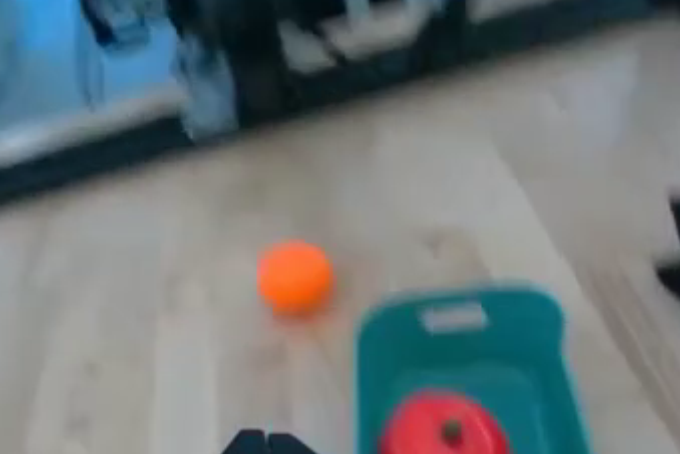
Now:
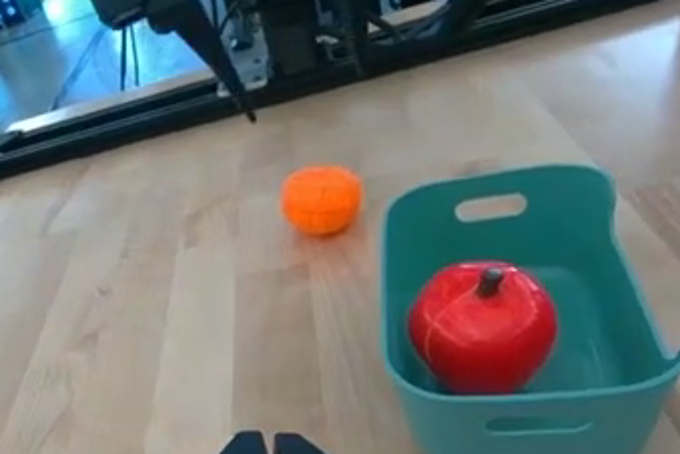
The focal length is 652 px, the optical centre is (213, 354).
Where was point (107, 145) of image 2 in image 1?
[77, 181]
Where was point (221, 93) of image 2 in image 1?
[189, 133]
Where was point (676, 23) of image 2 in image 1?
[630, 60]
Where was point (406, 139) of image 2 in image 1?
[372, 191]
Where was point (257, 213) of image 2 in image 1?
[233, 277]
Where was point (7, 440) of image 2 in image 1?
out of view
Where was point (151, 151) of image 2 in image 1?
[123, 190]
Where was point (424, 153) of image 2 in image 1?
[390, 211]
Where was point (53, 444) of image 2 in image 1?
out of view
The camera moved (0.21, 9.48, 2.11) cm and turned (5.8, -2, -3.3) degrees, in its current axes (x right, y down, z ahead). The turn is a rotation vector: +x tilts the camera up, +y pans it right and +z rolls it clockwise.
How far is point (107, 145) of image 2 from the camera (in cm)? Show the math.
Match in image 1: (77, 181)
Lens distortion: small
With the camera's turn undone = (77, 181) rotated by (-5.8, 2, 3.3) degrees = (111, 244)
Shift in y = 244 − 145 = 99 px
Pixels from centre = 244 − 354 = -110 px
Depth = (focal length × move down − pixels from centre × move ahead) ÷ shift = (652 × 9.48 − (-110) × 2.11) ÷ 99 = (6180.96 − (-232.1)) ÷ 99 = 6413.06 ÷ 99 = 64.8 cm
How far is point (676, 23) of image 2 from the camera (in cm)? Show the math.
Match in image 1: (630, 60)
Lens distortion: too large to triangulate
Depth ≈ 49.9 cm
